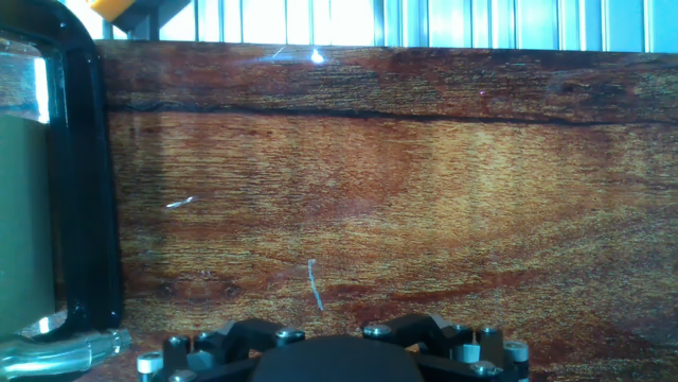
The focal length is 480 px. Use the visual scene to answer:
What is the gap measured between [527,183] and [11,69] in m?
0.47

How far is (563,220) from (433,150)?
0.13 m

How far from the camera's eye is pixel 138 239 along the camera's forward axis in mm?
423

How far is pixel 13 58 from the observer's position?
0.42 meters

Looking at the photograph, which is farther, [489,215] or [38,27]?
[489,215]

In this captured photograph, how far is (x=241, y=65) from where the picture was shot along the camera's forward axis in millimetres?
425

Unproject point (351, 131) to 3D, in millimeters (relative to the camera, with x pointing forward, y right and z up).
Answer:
(427, 8, 50)

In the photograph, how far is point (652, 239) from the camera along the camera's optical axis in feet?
1.42

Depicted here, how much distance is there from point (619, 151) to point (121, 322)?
0.47 m

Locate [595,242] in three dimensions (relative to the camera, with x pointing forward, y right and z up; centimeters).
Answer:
(43.2, 22.8, -5.0)

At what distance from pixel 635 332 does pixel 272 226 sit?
1.115 ft

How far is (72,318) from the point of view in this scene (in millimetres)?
377

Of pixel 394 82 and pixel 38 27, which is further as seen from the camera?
pixel 394 82

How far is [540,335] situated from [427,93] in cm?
23.9

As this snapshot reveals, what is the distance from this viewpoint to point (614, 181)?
433 mm

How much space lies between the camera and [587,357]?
0.43 meters

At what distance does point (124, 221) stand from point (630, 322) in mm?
461

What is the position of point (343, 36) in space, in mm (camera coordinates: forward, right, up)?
(429, 1, 134)

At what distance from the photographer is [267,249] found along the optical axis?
1.397 ft

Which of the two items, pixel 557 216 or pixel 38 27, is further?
pixel 557 216

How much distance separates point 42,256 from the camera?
1.338 feet
